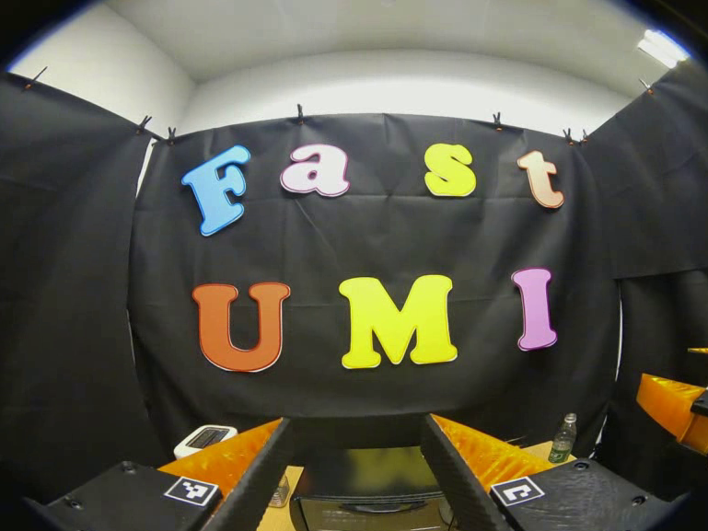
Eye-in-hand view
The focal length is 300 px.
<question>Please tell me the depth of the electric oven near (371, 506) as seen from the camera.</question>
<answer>That's 28.7 cm.</answer>
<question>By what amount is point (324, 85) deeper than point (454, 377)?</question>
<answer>Around 26.6 cm deeper.</answer>
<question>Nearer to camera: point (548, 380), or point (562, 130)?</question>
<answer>That would be point (548, 380).</answer>
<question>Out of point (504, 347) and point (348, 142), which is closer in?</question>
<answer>That would be point (504, 347).</answer>
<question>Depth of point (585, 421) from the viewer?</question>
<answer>It's roughly 63.2 cm from the lens.</answer>
